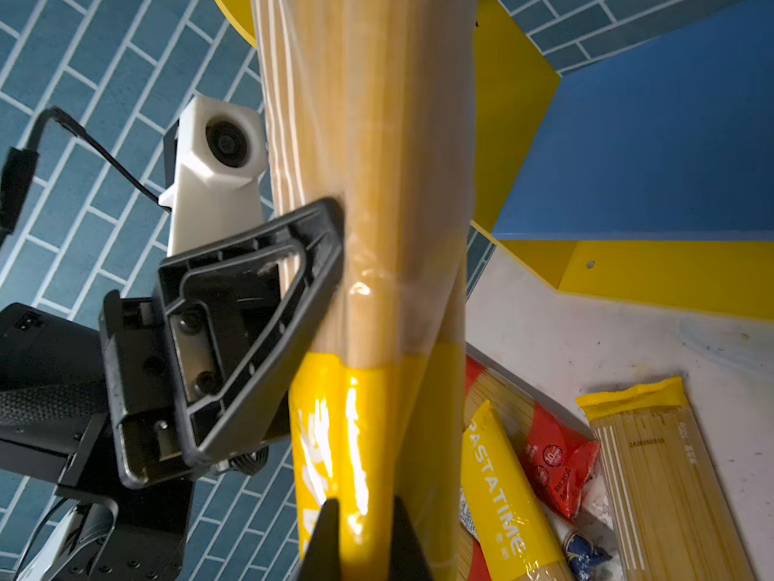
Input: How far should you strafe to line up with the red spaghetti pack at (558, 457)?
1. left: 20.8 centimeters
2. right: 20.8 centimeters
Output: 2
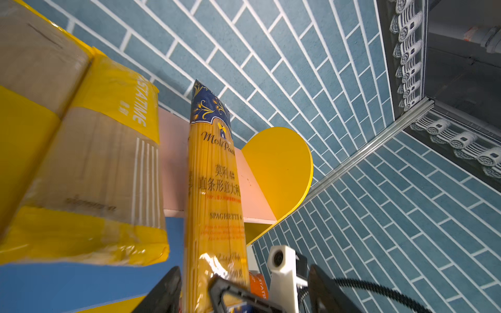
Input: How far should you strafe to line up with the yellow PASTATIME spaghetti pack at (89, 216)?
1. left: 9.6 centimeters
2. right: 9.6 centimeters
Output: 1
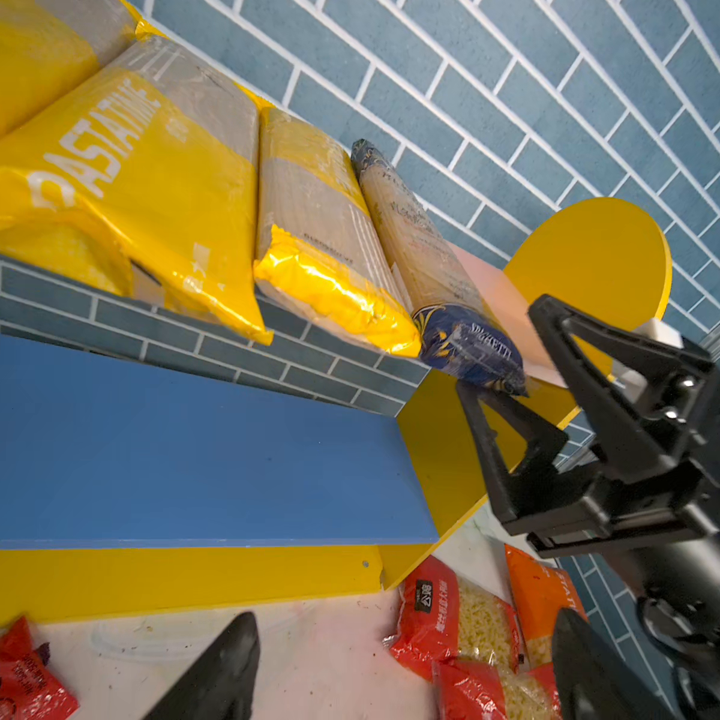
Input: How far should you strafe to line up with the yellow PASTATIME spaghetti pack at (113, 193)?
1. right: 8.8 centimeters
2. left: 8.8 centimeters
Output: 2
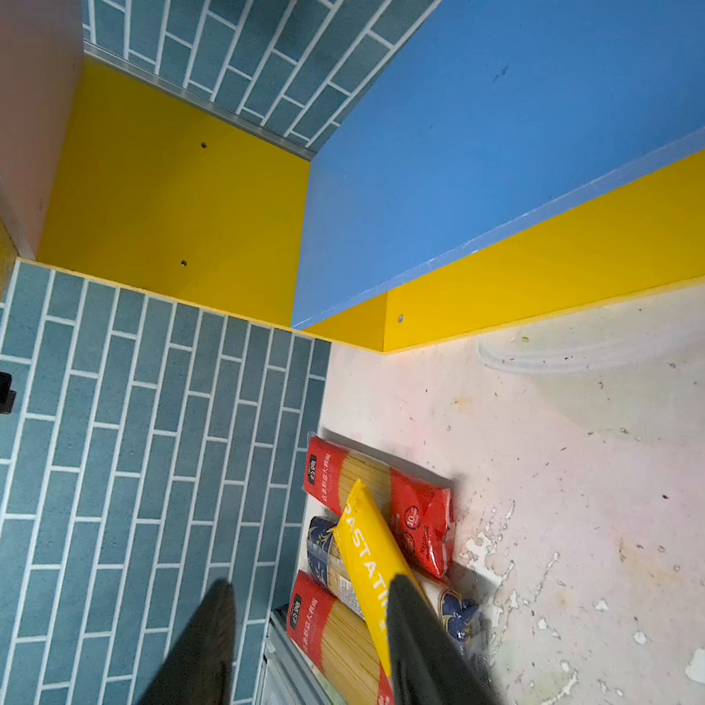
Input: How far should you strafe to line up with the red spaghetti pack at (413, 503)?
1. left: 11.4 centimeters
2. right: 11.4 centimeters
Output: 2
